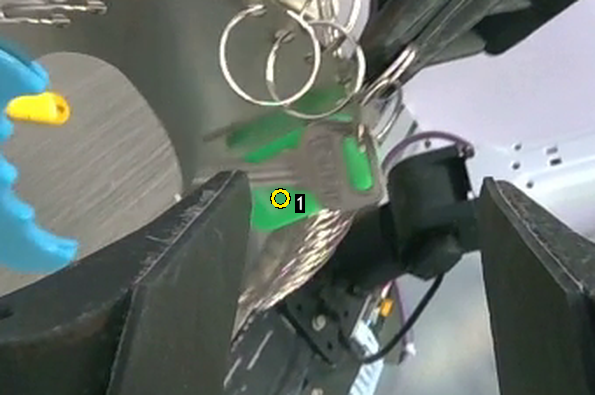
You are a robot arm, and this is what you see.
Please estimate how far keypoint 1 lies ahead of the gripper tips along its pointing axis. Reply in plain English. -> Moving straight along its axis, the tool tip reaches the level of keypoint 1 after 1.7 cm.
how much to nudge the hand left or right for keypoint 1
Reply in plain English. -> The left/right gap between the gripper fingers and keypoint 1 measures 2.2 cm to the left.
